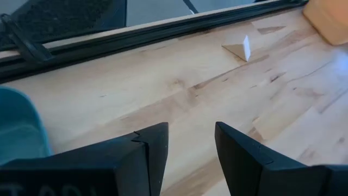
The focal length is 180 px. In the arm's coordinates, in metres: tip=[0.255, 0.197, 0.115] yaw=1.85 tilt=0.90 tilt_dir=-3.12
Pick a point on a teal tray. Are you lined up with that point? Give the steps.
Teal tray: at (16, 130)
Where the gripper would land if it went straight down: (154, 163)
Gap right in the picture ≈ -0.150 m
Gap up in the picture ≈ 0.025 m
Picture right, in the arm's axes = (cos(yaw), sin(yaw)) = (cos(1.85), sin(1.85)) = (-0.276, 0.961)
Picture up, in the arm's axes = (-sin(yaw), cos(yaw)) = (-0.961, -0.276)
Move = gap right × picture right + gap up × picture up = -0.150 × (-0.276, 0.961) + 0.025 × (-0.961, -0.276) = (0.017, -0.151) m
Target = tip + move = (0.255, 0.197) + (0.017, -0.151) = (0.272, 0.046) m
Distance to move = √(0.017² + (-0.151)²) = 0.152 m
Lined up (within 0.02 m)? 0.152 ≥ 0.02, so no
